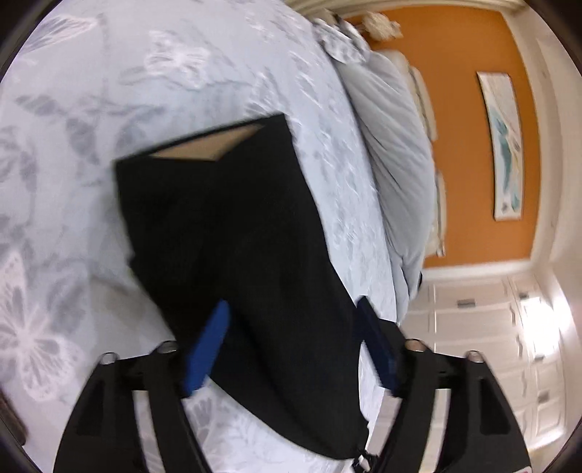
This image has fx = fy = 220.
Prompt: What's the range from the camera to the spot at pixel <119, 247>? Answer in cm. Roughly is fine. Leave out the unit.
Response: 10

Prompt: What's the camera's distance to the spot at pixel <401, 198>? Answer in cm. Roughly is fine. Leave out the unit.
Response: 80

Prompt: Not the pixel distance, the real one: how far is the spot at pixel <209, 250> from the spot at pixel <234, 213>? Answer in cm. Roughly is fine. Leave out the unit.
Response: 4

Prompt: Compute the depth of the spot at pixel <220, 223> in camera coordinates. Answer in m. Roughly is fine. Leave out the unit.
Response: 0.16

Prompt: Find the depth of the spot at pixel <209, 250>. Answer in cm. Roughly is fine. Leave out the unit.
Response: 15

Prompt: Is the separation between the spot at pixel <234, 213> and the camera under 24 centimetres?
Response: Yes.

